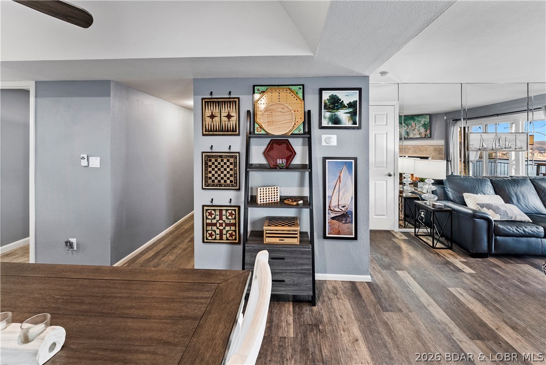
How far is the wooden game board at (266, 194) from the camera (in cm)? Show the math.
Opposite edges: (256, 195), (279, 195)
True size ~ 23.6 cm
Size in the image = 279 - 256 = 23 px
Focal length ~ 210 px
Distance from the camera = focal length * true size / size in the image = 210 * 23.6 / 23 = 215.5 cm
